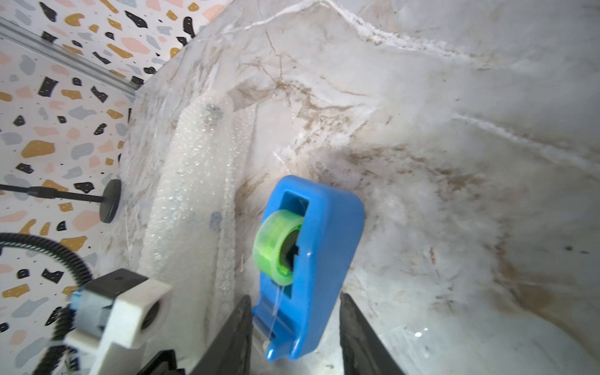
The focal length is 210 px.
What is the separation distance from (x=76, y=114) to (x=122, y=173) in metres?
0.224

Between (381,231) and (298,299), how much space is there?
0.072 metres

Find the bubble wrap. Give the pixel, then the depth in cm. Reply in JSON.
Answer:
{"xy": [182, 227], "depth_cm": 22.2}

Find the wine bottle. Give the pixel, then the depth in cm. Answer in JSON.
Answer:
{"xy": [209, 136], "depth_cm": 23.8}

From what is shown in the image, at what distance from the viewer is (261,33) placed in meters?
0.293

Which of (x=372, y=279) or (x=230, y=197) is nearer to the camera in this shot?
(x=372, y=279)

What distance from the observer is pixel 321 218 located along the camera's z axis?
5.01 inches

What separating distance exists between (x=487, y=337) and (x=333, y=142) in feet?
0.489

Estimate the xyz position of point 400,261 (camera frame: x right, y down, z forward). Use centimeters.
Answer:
(6.9, 4.6, 13.8)

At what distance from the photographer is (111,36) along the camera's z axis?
0.528 meters

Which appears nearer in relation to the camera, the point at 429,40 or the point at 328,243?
the point at 328,243

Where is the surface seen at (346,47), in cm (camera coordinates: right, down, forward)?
(4.8, -12.2, 19.8)

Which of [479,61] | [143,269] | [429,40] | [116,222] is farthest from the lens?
[116,222]

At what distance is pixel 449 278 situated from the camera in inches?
4.77

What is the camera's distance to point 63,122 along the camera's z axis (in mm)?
594

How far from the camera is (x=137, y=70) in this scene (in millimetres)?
635

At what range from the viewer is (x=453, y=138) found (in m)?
0.133

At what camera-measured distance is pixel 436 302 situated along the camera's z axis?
12.3 cm

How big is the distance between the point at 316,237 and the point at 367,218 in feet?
0.166
